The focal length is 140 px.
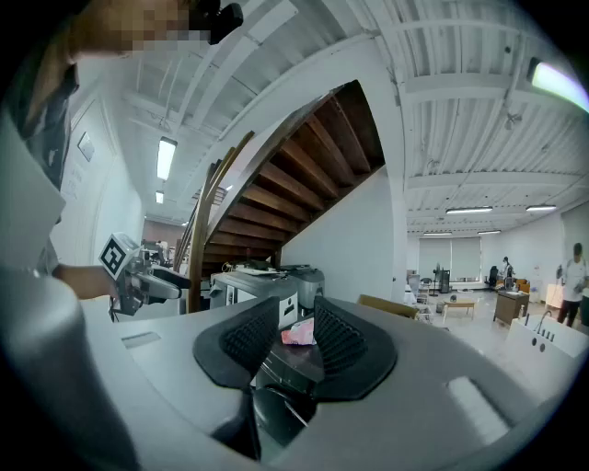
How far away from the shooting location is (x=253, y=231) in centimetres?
181.7

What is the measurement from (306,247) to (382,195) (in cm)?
127.8

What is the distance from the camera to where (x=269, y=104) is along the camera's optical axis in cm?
83.0

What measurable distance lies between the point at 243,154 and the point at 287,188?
0.691 m

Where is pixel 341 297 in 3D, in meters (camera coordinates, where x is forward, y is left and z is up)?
(1.668, -0.625, -0.876)

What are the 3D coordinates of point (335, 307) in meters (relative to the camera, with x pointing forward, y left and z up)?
(0.089, -0.029, -0.054)

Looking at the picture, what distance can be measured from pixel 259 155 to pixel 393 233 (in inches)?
65.04

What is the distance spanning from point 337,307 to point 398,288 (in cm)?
219.8

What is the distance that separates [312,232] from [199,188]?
270.8 cm

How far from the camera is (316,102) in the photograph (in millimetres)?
753

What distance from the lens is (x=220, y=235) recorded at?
1671 millimetres

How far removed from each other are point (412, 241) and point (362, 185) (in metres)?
5.118

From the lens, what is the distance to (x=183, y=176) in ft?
7.430

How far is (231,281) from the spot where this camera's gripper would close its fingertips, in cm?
101.1

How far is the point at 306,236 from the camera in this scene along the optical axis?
83.56 inches

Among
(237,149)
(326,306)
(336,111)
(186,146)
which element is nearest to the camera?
(326,306)

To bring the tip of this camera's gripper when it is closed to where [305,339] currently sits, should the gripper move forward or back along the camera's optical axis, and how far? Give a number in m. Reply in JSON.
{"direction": "forward", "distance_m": 0.440}

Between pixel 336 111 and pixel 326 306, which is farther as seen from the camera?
pixel 336 111

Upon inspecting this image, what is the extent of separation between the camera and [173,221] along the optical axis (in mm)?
4629

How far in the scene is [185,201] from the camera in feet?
11.436

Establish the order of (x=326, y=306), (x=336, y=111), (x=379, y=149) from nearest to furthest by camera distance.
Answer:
1. (x=326, y=306)
2. (x=336, y=111)
3. (x=379, y=149)

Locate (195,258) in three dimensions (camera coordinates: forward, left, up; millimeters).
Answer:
(1464, 1198, -341)

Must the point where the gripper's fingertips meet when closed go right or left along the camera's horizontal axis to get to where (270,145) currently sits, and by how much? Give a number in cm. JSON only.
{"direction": "left", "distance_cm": 18.1}

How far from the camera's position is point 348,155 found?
1377mm

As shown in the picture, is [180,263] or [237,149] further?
[180,263]

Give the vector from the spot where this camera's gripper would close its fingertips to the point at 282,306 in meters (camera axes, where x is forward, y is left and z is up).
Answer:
(0.782, 0.077, -0.473)

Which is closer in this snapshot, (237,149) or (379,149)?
(237,149)
